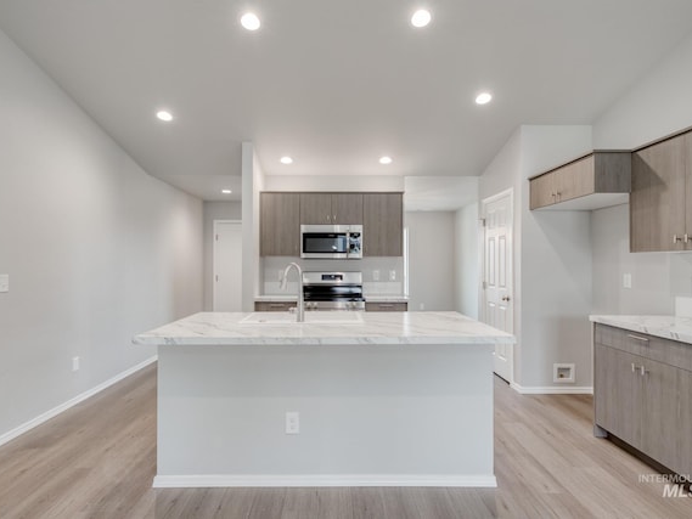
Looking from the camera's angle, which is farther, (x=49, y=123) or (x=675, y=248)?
(x=49, y=123)

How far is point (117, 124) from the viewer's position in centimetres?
389

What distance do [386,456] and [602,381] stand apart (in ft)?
5.85

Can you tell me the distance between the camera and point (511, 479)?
2.31 metres

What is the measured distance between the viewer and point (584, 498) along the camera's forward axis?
2.14 meters

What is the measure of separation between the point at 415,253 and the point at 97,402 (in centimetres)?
595

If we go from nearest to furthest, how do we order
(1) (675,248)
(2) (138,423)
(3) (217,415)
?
(3) (217,415)
(1) (675,248)
(2) (138,423)

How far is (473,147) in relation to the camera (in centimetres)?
438

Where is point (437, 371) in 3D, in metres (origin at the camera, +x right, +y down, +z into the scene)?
(0.53, 0.65, 2.22)

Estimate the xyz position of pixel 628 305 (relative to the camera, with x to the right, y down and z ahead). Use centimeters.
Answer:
(253, 41, 349)

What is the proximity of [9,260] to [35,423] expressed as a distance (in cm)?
132

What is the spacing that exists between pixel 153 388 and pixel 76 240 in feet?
5.42

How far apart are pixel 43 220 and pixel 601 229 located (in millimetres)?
5057

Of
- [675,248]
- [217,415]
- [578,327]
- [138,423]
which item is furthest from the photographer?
[578,327]

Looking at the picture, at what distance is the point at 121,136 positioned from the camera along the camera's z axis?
410cm

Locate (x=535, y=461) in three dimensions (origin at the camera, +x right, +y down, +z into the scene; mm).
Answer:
(1244, 1326, 2539)

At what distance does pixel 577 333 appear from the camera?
3.92m

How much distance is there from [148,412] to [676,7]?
515cm

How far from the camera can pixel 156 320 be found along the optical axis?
5.09 m

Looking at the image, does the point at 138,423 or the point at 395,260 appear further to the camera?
the point at 395,260

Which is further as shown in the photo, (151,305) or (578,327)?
(151,305)

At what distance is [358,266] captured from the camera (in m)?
5.26

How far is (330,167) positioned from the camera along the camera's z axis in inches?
192
